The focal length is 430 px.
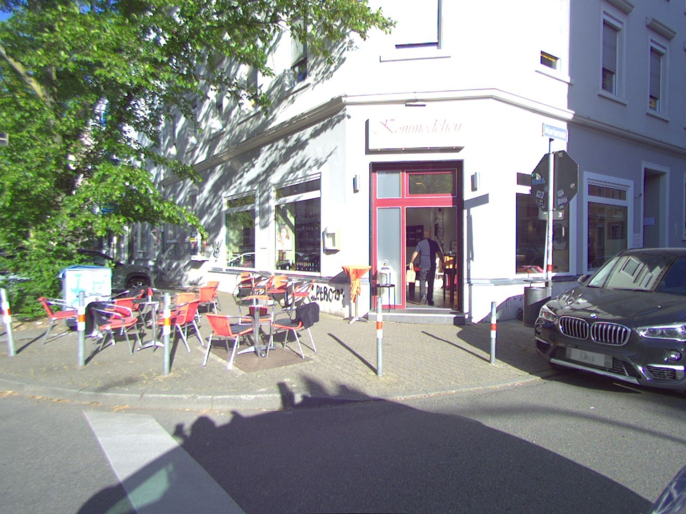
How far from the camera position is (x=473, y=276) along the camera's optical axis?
340 inches

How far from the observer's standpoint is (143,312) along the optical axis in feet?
32.6

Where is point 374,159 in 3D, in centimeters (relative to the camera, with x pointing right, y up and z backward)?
(69, 200, -900)

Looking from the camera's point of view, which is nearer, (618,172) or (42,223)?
(42,223)

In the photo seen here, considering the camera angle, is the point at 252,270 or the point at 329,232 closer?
the point at 329,232

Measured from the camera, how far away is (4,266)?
8.49m

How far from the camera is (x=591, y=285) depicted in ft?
18.9

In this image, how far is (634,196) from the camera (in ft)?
37.8

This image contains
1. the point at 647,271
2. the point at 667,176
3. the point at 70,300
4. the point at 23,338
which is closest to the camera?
the point at 647,271

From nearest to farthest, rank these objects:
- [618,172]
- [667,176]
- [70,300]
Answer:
[70,300]
[618,172]
[667,176]

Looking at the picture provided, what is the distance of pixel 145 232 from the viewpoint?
23146 mm

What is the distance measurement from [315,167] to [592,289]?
254 inches

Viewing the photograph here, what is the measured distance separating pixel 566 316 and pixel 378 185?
5.17m

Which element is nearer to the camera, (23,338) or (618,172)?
(23,338)

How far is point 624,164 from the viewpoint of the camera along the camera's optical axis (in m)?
11.3

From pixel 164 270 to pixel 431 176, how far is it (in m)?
14.1

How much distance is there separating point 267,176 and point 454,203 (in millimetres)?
5542

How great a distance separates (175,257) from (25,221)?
33.1 feet

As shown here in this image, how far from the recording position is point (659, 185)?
512 inches

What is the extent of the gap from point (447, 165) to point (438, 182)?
2.86 meters

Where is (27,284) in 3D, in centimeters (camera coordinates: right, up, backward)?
(-611, -52, -850)

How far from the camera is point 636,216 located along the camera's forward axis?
38.2 ft

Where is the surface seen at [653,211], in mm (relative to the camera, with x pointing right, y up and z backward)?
(9858, 1400, -13139)
